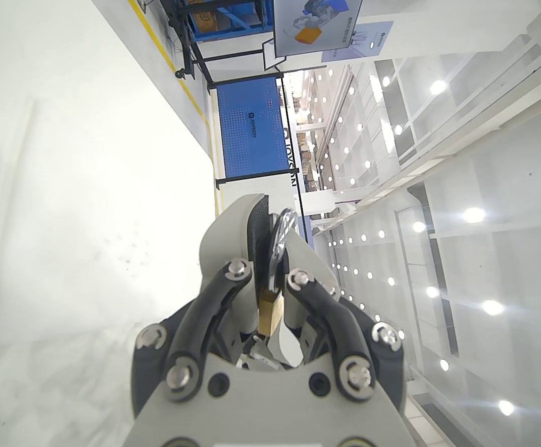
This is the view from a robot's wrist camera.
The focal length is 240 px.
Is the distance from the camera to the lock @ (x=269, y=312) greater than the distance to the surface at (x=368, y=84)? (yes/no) No
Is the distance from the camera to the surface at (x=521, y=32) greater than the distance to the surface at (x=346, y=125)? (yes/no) No
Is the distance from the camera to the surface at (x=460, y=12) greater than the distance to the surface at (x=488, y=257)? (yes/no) No
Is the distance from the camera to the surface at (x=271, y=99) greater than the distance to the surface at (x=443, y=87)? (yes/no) No
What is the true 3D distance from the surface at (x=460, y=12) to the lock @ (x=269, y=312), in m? 3.84 m
